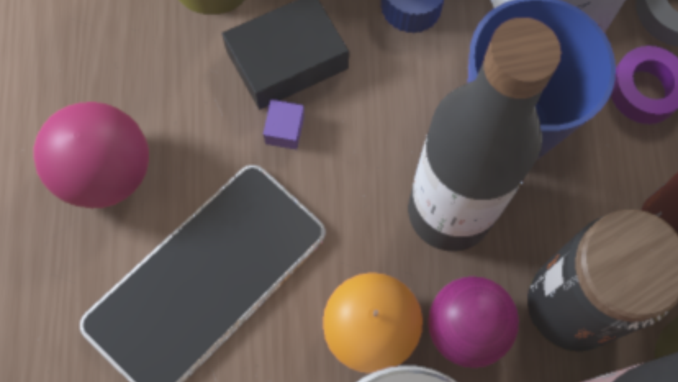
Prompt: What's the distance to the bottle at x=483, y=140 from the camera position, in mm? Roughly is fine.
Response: About 388 mm.

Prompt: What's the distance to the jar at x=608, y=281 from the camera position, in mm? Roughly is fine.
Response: About 412 mm.

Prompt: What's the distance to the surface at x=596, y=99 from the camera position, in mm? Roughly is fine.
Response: About 483 mm.

